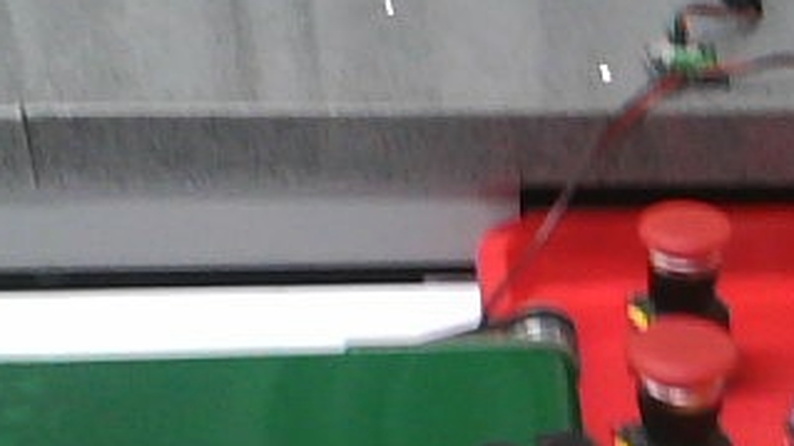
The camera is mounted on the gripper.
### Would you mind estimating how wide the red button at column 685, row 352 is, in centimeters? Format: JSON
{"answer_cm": 3.5}

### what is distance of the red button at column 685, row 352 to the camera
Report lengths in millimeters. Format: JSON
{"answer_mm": 399}

